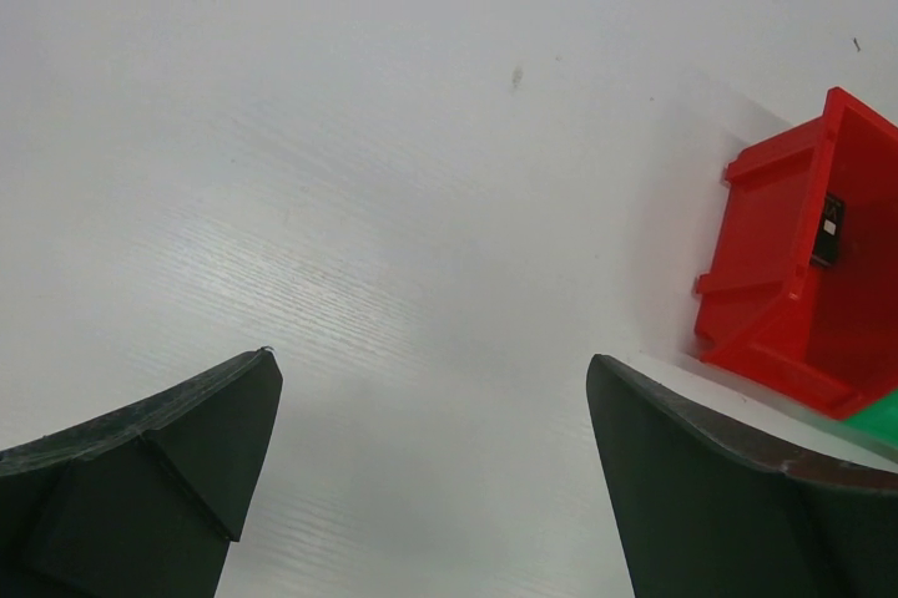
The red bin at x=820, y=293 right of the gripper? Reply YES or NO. YES
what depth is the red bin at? About 40.5 cm from the camera.
